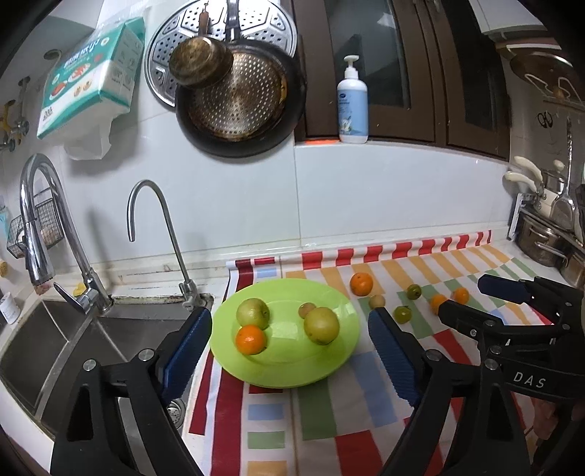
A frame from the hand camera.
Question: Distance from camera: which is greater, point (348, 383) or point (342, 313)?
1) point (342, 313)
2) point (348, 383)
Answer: 1

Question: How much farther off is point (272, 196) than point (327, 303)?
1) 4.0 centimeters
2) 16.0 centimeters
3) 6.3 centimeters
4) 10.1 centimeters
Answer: 3

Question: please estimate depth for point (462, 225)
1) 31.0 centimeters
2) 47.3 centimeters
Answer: 2

